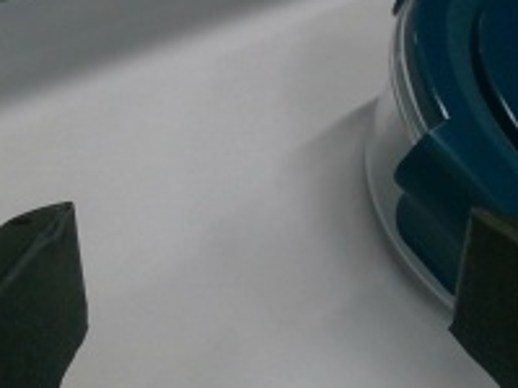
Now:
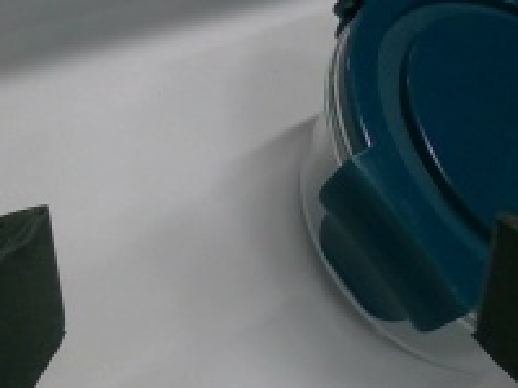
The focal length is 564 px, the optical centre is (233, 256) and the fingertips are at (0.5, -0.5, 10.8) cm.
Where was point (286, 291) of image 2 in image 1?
[356, 281]
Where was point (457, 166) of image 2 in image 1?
out of view
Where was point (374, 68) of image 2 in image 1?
[443, 39]
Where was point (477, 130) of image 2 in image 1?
out of view
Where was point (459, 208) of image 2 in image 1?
out of view
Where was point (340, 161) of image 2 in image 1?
[414, 138]
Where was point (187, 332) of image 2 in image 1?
[254, 326]
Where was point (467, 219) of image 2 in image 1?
out of view
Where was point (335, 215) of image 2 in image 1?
[412, 194]
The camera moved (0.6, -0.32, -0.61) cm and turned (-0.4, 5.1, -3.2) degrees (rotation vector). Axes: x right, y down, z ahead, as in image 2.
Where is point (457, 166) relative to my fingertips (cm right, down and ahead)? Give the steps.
Same point in image 1: out of view, so can't triangulate
Estimated depth ~ 15.8 cm
Right of the camera = (x - centre x) * depth / focal length = (457 - 233) * 15.8 / 564 = 6.3 cm
Down from the camera = (y - centre y) * depth / focal length = (166 - 256) * 15.8 / 564 = -2.5 cm
Offset = (right, down, depth) - fingertips = (6.3, -2.5, 15.8) - (0.5, -0.5, 10.8) = (5.8, -2.0, 5.0) cm
Would the fingertips close on that exact spot? no
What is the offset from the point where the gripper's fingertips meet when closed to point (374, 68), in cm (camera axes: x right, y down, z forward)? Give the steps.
Same point in image 1: (443, 39)
Lens distortion: small
Without the rotation = (443, 39) rotated by (0.4, -5.1, 3.2) degrees = (399, 51)
Disparity in x = 399 - 374 = 25 px
Pixels from centre = 399 - 233 = 166 px
Depth = (focal length * move right - pixels from centre * move ahead) / disparity = (564 * 0.6 - 166 * (-0.61)) / 25 = (338.4 - (-101.26)) / 25 = 439.66 / 25 = 17.6 cm
Right of the camera = (x - centre x) * depth / focal length = (374 - 233) * 17.6 / 564 = 4.4 cm
Down from the camera = (y - centre y) * depth / focal length = (68 - 256) * 17.6 / 564 = -5.9 cm
Offset = (right, down, depth) - fingertips = (4.4, -5.9, 17.6) - (0.5, -0.5, 10.8) = (3.9, -5.4, 6.8) cm
Would the fingertips close on that exact spot? no
